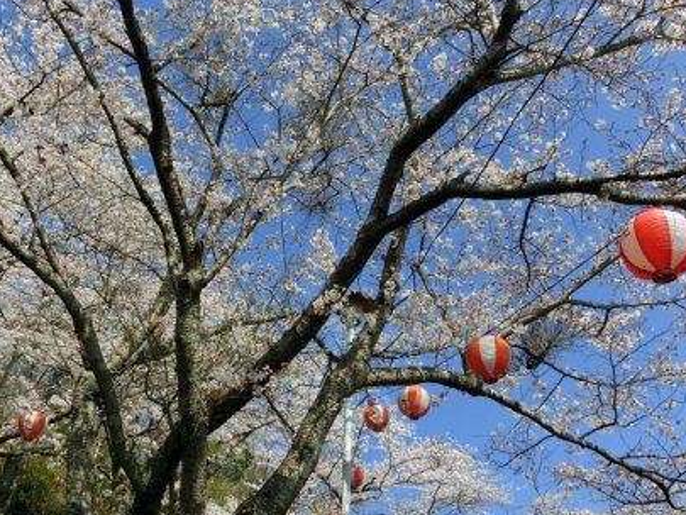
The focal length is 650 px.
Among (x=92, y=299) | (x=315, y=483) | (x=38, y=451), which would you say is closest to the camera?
(x=38, y=451)

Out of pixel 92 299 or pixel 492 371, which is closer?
pixel 492 371

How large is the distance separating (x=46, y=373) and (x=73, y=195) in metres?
5.31

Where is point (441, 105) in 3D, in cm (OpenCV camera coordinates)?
(60, -94, 417)

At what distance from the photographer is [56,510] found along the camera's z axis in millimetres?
15375

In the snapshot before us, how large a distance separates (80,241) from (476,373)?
6.40m

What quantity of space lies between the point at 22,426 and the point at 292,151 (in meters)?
4.17

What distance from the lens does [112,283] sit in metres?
6.57

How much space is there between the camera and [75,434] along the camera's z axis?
16.2 ft

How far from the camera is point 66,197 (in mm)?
8167

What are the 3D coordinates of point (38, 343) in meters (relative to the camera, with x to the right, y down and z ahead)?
(-4.52, 1.27, 9.15)

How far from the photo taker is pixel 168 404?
4.44 metres

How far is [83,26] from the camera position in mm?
5206

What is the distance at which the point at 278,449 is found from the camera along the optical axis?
15.7m

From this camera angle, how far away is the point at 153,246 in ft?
26.9

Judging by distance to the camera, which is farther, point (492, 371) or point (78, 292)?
point (78, 292)

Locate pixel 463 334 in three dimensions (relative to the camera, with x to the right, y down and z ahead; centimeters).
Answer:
(114, 75, 641)

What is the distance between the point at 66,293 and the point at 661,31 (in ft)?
14.5

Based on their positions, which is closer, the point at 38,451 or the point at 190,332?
the point at 190,332

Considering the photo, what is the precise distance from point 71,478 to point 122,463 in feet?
2.58

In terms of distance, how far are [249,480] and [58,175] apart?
1085 cm

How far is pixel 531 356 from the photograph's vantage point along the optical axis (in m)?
5.05

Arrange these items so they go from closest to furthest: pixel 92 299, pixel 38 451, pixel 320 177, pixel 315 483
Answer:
1. pixel 320 177
2. pixel 38 451
3. pixel 92 299
4. pixel 315 483
